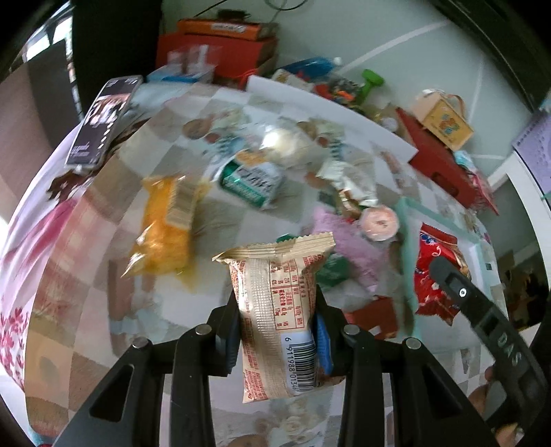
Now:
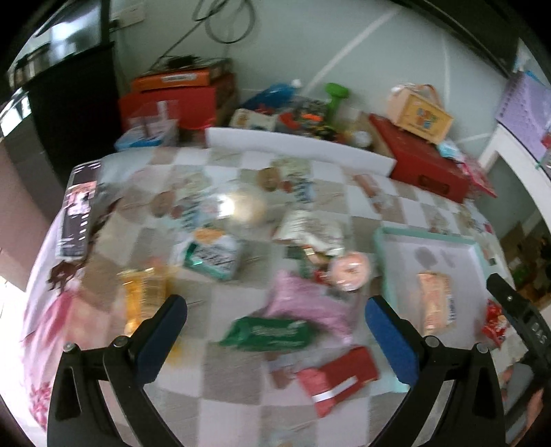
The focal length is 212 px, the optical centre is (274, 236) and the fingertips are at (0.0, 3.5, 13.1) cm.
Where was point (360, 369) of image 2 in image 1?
[382, 320]
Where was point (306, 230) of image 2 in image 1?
[346, 175]
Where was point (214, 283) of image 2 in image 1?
[247, 208]
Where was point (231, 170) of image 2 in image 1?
[271, 115]
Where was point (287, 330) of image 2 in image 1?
[327, 260]
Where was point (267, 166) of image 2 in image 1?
[305, 120]
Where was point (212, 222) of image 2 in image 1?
[253, 151]
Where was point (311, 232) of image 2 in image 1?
[350, 179]
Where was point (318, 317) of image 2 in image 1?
[353, 256]
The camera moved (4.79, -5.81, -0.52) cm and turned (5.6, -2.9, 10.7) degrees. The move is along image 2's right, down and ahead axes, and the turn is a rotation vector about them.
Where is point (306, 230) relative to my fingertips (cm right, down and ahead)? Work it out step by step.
Same point in image 1: (346, 175)
Lens distortion: too large to triangulate
Estimated depth ≈ 24.4 cm
Right of the camera = (x − centre x) × depth / focal length = (306 − 274) × 24.4 / 212 = 3.7 cm
Down from the camera = (y − centre y) × depth / focal length = (230 − 236) × 24.4 / 212 = -0.7 cm
Offset = (right, down, depth) − fingertips = (3.7, -0.7, 24.4) − (0.0, 3.5, 13.1) = (3.7, -4.2, 11.3) cm
Between the fingers? no
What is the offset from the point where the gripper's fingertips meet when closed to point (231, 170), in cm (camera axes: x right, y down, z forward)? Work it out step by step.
Same point in image 1: (271, 115)
Lens distortion: large, but it mostly cancels out here
With the camera's turn undone = (271, 115) rotated by (-5.6, 2.9, -10.7) degrees = (262, 143)
Parallax in x = 262 − 231 = 31 px
Pixels from centre = 262 − 274 = -12 px
Depth = (focal length × move right − pixels from centre × move ahead) / parallax = (212 × 4.79 − (-12) × (-0.52)) / 31 = (1015.48 − 6.24) / 31 = 1009.24 / 31 = 32.6 cm
Right of the camera ≈ -6.9 cm
Down from the camera ≈ -10.7 cm
Offset = (right, down, depth) − fingertips = (-6.9, -10.7, 32.6) − (0.0, 3.5, 13.1) = (-6.9, -14.2, 19.5) cm
Between the fingers? no
